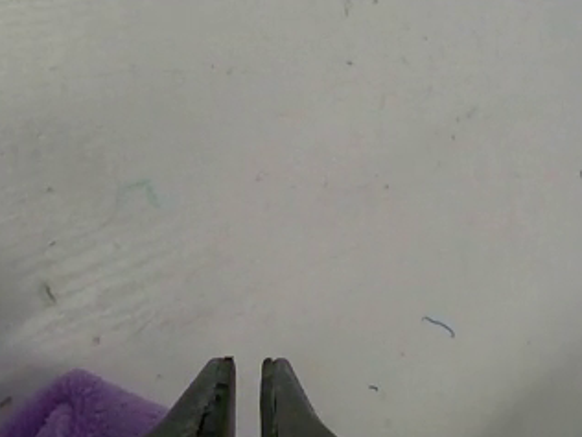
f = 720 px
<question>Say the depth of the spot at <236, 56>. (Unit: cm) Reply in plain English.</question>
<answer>From the viewpoint of this photo, the spot at <236, 56> is 22.4 cm away.</answer>
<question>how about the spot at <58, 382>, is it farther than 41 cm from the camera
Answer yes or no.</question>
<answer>no</answer>
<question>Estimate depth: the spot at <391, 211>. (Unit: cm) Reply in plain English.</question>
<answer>The camera sees the spot at <391, 211> at a depth of 27.5 cm.</answer>
